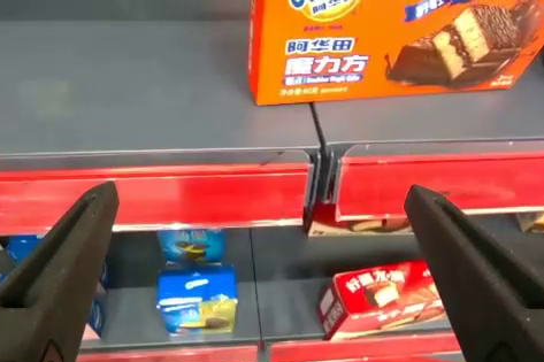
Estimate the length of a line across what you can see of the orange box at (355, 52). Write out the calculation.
Actual size ≈ 18.3 cm
Endpoints: (250, 52), (537, 52)
Size in the image = 537 - 250 = 287 px
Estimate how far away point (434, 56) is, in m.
0.229
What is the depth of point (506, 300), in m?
0.079
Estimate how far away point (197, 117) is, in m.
0.234
